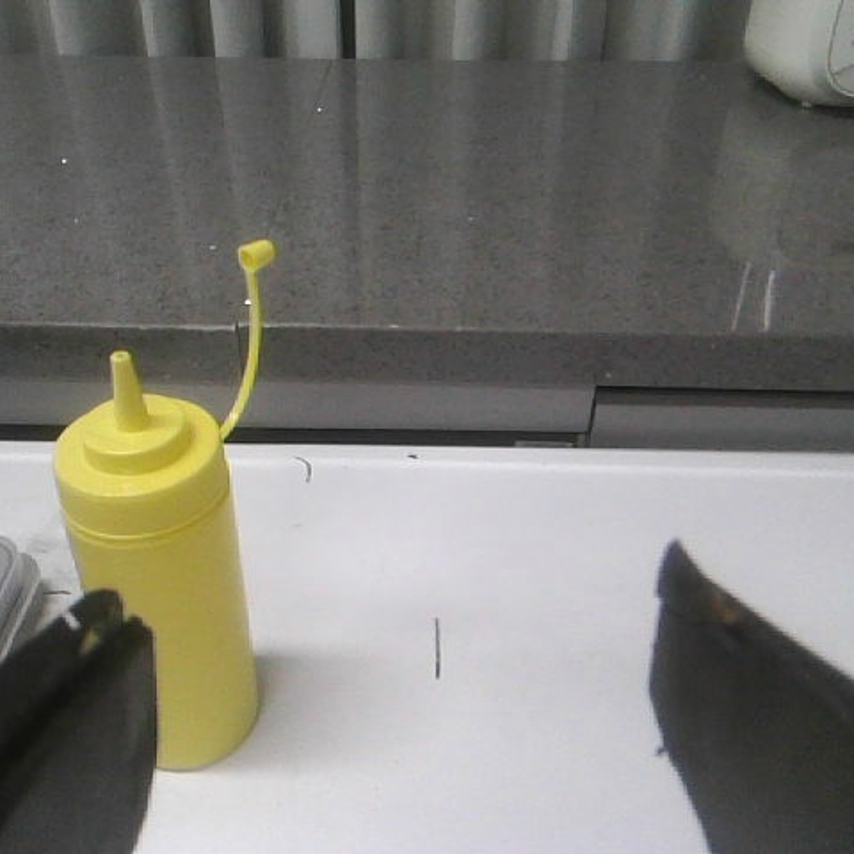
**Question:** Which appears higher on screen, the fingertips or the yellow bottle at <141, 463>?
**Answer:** The yellow bottle at <141, 463> is higher in the 2D image.

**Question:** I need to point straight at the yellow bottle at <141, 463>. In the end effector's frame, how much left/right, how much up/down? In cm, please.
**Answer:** You'd move 8.6 cm left and 5.4 cm down.

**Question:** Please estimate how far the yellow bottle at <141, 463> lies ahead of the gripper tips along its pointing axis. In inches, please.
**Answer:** Around 7.1 in to go.

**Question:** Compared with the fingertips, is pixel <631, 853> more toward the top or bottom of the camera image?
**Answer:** Pixel <631, 853> is closer to the bottom edge than the fingertips.

